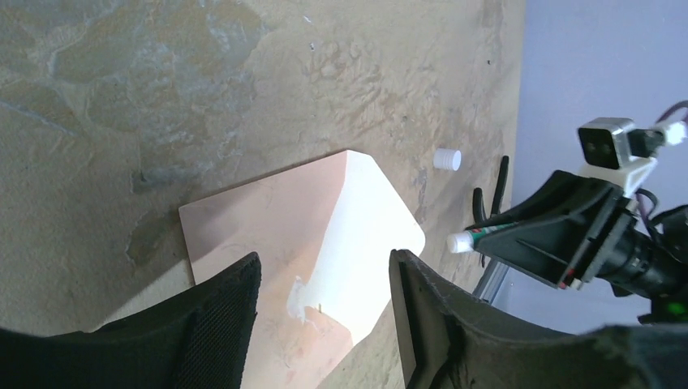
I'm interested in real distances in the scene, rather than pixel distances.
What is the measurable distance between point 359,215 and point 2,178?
0.611ft

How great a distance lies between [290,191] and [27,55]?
0.115 m

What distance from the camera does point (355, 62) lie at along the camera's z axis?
21.6 cm

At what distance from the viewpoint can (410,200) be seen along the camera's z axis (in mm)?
313

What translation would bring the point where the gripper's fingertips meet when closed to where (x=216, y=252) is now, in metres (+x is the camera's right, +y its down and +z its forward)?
(-0.053, 0.001, 0.011)

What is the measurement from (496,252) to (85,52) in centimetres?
30.1

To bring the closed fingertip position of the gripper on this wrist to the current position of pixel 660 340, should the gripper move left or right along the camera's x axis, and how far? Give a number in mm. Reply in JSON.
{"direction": "right", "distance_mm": 38}

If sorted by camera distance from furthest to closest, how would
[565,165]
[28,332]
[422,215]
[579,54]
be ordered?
[565,165] > [579,54] > [422,215] > [28,332]

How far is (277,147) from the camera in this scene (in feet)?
0.586

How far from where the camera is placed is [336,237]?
232 millimetres

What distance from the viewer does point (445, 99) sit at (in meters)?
0.333

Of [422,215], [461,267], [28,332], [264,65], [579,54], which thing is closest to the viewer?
[28,332]

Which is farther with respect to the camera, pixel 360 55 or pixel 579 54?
pixel 579 54

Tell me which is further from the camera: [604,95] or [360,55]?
[604,95]

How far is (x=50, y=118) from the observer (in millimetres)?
105

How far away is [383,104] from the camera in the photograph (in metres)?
0.249

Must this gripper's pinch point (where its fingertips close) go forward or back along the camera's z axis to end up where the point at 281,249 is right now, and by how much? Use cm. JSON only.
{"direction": "forward", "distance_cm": 4.4}

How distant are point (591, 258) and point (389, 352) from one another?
0.660 ft

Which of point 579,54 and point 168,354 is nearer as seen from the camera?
point 168,354

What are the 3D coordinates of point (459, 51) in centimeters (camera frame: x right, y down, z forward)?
(10.8, -14.4, 34.1)

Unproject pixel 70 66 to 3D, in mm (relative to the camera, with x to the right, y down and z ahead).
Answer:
(-86, -40, 106)

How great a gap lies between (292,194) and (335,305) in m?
0.097

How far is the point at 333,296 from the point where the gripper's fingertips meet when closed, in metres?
0.104

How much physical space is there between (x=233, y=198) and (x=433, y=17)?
0.230 meters

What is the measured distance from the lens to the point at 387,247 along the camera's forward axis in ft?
0.967

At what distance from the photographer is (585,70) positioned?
51.7 centimetres

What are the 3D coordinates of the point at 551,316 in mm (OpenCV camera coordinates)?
(451, 266, 771)
